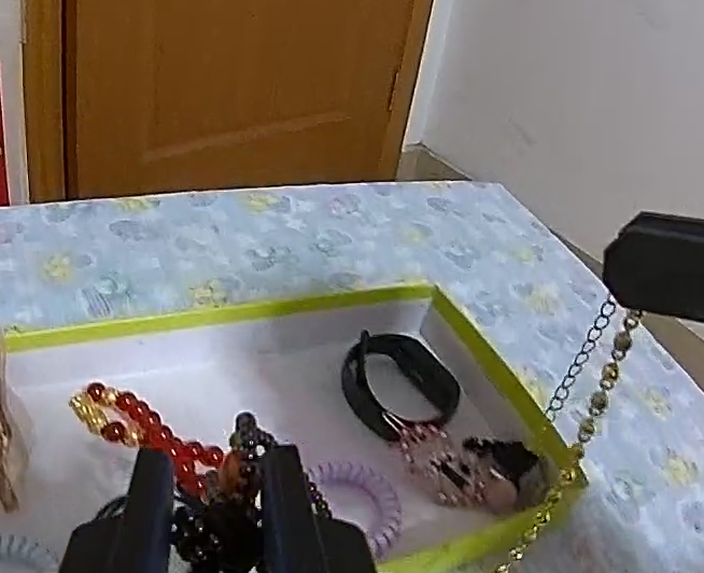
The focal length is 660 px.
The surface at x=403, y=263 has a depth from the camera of 17.8 inches.
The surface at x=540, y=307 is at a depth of 17.6 inches.
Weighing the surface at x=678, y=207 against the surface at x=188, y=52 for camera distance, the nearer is the surface at x=188, y=52.
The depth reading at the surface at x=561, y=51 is 50.8 inches.
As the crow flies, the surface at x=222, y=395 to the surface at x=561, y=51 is 48.4 inches.
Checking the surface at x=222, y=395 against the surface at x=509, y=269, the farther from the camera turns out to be the surface at x=509, y=269.
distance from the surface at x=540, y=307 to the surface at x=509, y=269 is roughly 1.7 inches
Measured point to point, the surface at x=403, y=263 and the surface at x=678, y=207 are 38.4 inches apart.
